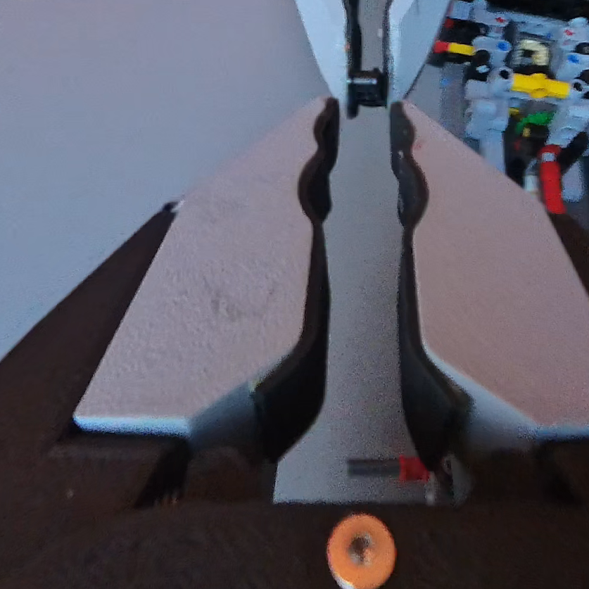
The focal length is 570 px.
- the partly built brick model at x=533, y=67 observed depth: 215 mm
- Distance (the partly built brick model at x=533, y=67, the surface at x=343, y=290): 125 mm
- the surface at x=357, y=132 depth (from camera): 228 mm
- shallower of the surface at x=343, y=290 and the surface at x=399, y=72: the surface at x=399, y=72
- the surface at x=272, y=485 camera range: 185 mm
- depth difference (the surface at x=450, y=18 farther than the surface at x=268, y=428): 140 mm
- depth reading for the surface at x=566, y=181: 213 mm
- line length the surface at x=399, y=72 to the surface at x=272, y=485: 124 mm
